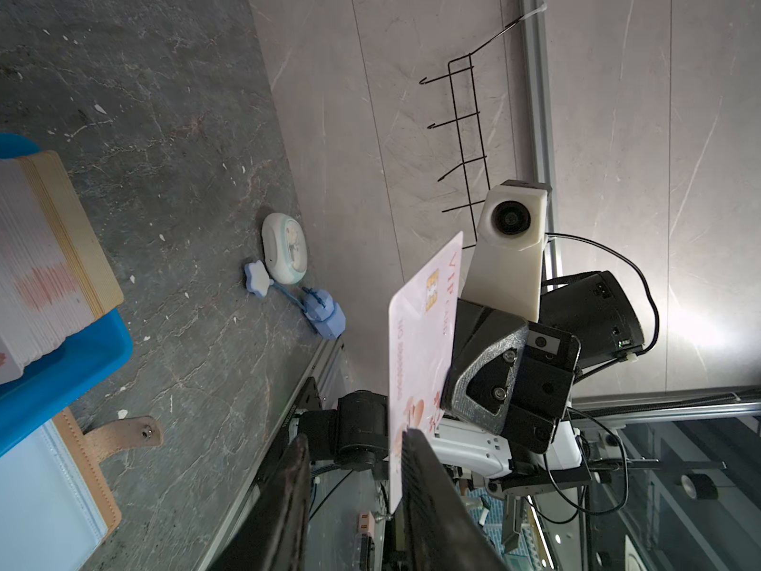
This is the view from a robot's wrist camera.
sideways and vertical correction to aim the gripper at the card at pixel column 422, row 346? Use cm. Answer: right by 2.1, then up by 2.1
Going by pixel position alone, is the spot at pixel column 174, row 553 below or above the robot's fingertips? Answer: below
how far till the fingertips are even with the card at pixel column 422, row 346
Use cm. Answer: 2.1
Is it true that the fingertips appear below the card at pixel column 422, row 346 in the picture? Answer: yes
